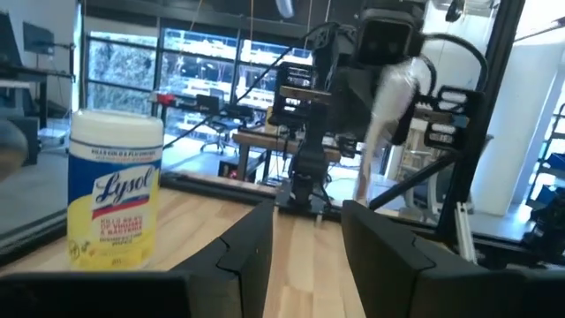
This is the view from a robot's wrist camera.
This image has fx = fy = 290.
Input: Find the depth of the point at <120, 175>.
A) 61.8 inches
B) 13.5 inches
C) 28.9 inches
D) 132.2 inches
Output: B
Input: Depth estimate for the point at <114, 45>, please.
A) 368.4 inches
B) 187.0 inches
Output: B
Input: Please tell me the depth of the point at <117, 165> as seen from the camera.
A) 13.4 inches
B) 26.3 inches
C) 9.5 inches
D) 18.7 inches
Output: A
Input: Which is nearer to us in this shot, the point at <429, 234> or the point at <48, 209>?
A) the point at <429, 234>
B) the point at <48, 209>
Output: A
